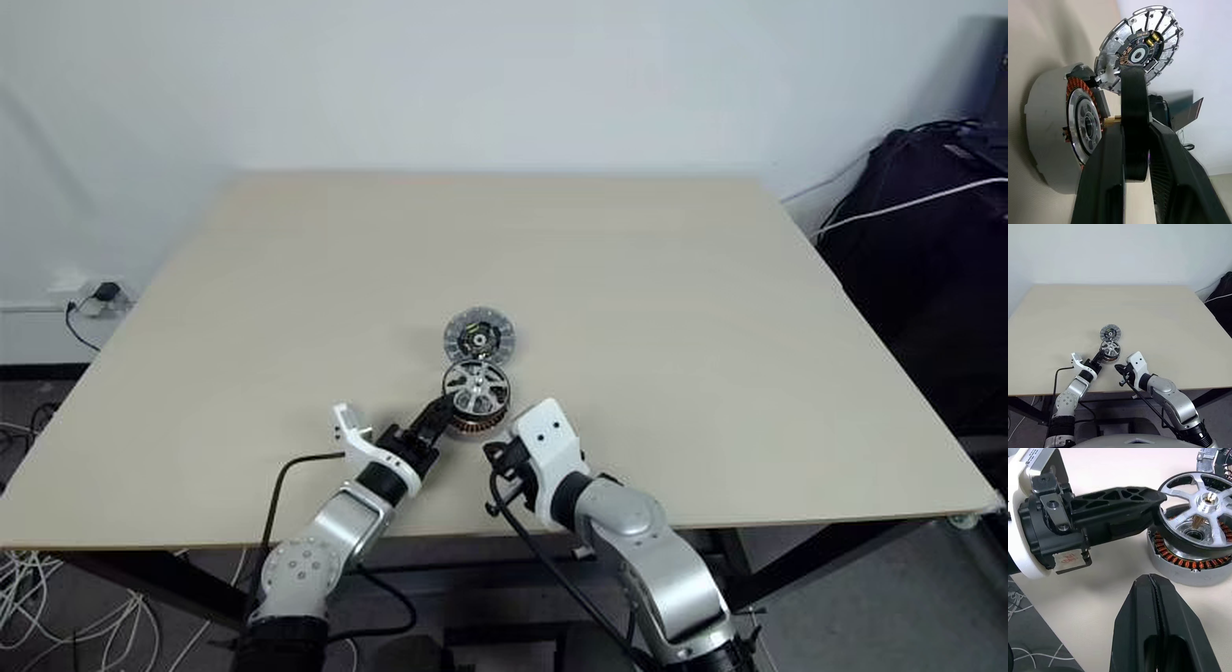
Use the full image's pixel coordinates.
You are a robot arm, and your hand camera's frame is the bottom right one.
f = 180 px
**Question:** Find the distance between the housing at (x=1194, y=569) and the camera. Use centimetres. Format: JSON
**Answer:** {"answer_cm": 15.1}

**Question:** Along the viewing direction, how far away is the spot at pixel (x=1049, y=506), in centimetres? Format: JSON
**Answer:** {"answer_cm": 9.7}

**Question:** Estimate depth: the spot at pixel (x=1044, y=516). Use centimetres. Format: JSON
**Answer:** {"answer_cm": 11.4}

